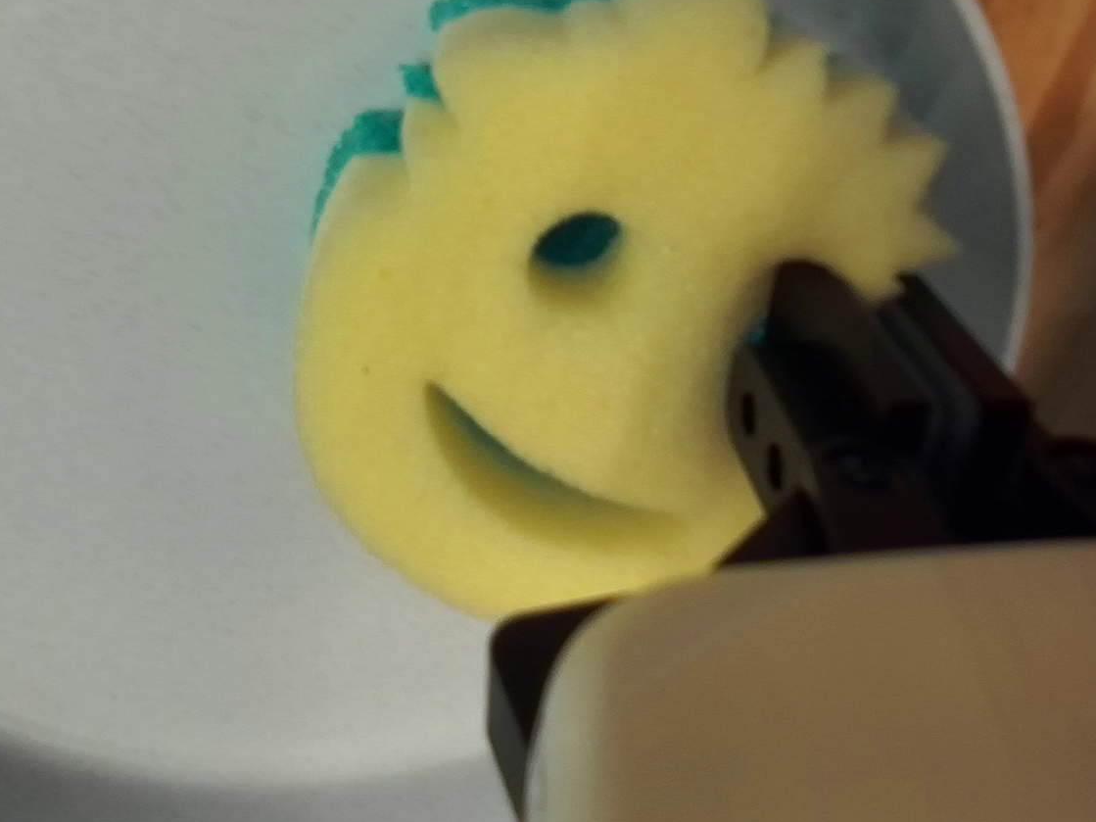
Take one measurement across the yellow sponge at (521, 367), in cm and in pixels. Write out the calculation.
True size: about 9.6 cm
Edge pixels: (383, 561), (769, 20)
Apparent size = sqrt((769 - 383)^2 + (561 - 20)^2) = 665 px
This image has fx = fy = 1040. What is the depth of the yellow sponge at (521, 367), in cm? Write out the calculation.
Distance = focal length * true size / apparent size = 1040 * 9.6 / 665 = 15.0 cm
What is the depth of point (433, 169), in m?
0.137
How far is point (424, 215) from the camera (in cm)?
14.0
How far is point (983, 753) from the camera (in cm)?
6.4
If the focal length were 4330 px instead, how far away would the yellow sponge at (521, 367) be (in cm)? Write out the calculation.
Distance = focal length * true size / apparent size = 4330 * 9.6 / 665 = 62.5 cm
